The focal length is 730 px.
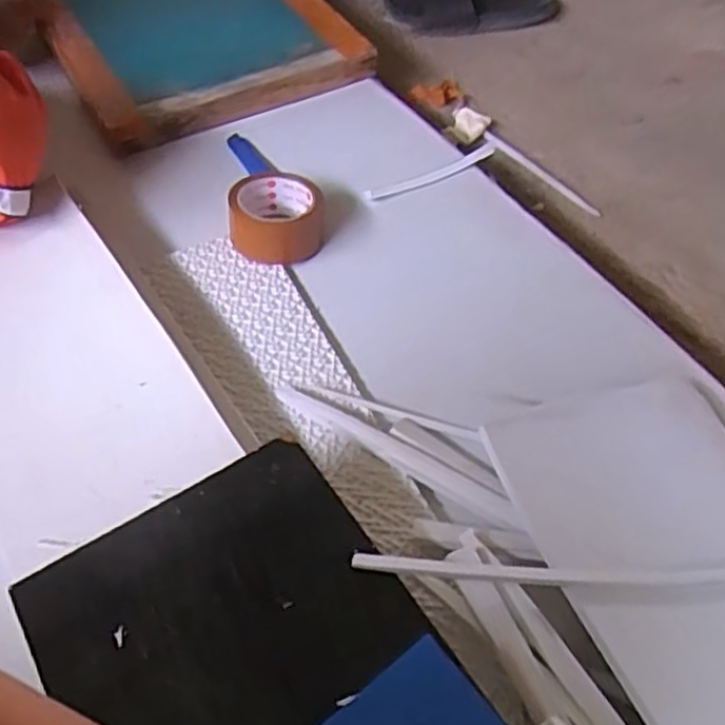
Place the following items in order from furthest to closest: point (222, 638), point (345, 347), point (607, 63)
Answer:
point (607, 63) > point (345, 347) > point (222, 638)

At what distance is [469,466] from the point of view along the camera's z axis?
0.612 meters

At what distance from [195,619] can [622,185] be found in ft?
2.616

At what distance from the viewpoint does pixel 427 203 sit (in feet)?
2.720

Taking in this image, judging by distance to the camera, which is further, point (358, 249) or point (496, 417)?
point (358, 249)

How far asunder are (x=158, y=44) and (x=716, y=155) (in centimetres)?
78.8

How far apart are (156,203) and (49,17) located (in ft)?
1.105

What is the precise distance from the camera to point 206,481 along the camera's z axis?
0.552 metres

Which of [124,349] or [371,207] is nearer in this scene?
[124,349]

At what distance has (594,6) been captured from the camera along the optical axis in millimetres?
1279

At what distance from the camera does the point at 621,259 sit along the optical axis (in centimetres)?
90.2

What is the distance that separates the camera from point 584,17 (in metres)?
1.255

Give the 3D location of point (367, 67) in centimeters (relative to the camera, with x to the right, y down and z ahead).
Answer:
(0.6, -40.0, 99.3)

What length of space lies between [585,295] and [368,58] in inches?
19.13

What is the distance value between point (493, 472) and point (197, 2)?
0.797m

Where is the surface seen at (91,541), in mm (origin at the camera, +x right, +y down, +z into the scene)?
(-196, 129, 528)

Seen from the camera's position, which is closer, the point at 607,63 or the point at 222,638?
the point at 222,638

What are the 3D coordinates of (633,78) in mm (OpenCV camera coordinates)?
(420, -439, 1132)

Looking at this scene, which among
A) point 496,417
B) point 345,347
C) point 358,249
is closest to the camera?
point 496,417

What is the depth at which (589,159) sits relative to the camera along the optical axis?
103.3 cm

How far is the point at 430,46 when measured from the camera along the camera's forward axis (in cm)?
123.0

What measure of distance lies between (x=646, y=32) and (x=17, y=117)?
3.381 ft

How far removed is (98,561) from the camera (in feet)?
1.705
